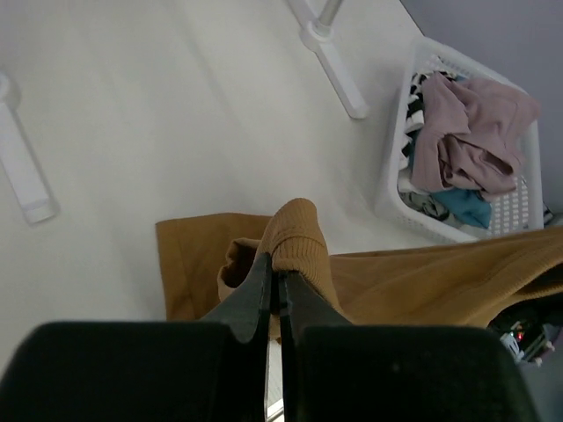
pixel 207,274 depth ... 17.0 in
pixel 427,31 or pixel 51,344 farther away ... pixel 427,31
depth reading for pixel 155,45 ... 20.9 in
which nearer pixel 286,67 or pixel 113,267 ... pixel 113,267
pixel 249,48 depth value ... 23.1 in
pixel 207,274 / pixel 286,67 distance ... 15.2 in
